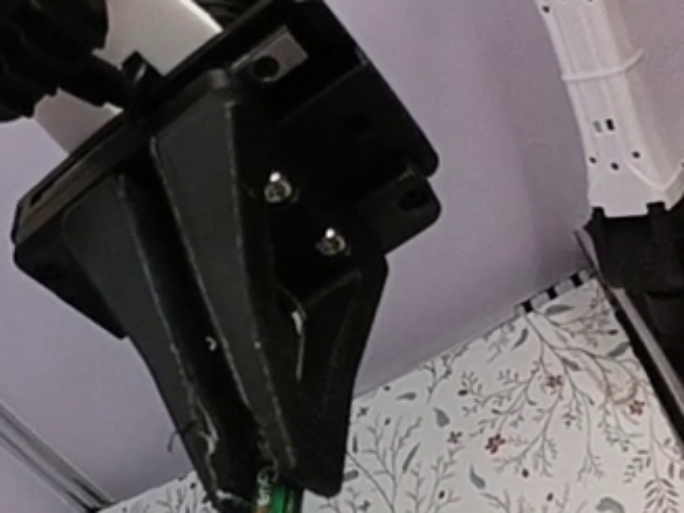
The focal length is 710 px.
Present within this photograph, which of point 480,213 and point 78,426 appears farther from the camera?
point 78,426

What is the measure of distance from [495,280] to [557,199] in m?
0.11

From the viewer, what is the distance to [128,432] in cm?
87.5

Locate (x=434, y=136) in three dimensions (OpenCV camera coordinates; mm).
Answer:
(92, -118, 693)

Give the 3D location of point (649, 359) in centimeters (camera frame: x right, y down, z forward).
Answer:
(26.8, 8.8, 57.8)

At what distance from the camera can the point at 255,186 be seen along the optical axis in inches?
5.38

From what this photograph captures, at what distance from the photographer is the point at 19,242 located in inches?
6.50

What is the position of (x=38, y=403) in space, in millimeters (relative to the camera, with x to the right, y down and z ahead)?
(-390, 193, 851)

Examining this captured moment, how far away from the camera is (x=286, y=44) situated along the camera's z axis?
15.6 cm

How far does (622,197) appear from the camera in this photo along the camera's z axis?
1.537 feet

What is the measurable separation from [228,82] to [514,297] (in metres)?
0.68

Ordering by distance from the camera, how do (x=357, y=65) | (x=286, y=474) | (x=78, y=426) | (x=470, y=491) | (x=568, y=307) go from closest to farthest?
(x=286, y=474) < (x=357, y=65) < (x=470, y=491) < (x=568, y=307) < (x=78, y=426)

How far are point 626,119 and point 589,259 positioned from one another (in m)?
0.31

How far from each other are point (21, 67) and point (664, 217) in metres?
0.43

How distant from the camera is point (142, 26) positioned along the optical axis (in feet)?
0.51

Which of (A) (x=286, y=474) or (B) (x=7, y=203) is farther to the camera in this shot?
(B) (x=7, y=203)

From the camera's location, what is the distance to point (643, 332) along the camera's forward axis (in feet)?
1.93

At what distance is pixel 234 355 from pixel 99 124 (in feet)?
0.27

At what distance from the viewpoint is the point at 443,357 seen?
73.0 centimetres

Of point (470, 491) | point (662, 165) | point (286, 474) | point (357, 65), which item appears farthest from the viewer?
point (470, 491)

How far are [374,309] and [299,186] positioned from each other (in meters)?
0.03

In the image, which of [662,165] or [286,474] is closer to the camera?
[286,474]

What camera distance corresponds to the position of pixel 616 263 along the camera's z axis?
1.622ft
